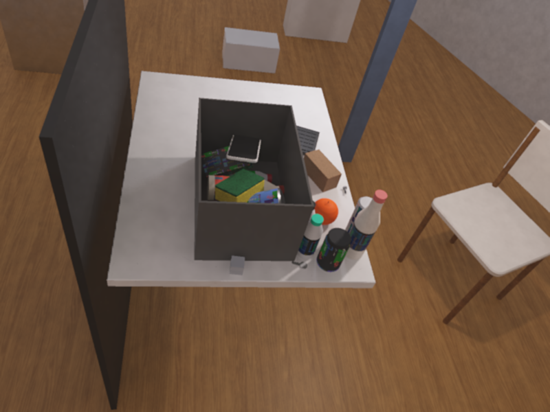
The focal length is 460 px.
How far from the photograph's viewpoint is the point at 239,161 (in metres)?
1.248

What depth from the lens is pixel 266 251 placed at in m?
1.161

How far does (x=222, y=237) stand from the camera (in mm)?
1096

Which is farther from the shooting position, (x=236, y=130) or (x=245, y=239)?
(x=236, y=130)

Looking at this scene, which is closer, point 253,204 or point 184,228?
point 253,204

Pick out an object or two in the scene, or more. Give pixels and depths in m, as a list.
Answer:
- bottle (366, 226): 1.144 m
- cube (237, 265): 1.129 m
- phone (244, 149): 1.181 m
- jar (333, 249): 1.132 m

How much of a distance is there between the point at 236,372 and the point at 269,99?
1.099 m

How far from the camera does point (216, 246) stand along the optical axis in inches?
44.12

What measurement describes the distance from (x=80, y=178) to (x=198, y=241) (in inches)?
11.78

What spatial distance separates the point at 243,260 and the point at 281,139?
0.423 metres

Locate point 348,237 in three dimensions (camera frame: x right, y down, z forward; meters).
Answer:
(0.182, 0.078, 1.143)

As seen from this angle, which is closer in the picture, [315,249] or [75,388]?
[315,249]

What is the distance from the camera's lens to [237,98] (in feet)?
5.381

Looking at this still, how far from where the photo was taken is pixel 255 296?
2132 mm

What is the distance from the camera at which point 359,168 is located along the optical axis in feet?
9.401

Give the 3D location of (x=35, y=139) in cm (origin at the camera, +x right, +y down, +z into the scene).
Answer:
(-133.1, -37.2, 254.8)

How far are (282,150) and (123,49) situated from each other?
626mm

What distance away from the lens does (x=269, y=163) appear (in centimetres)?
144.0
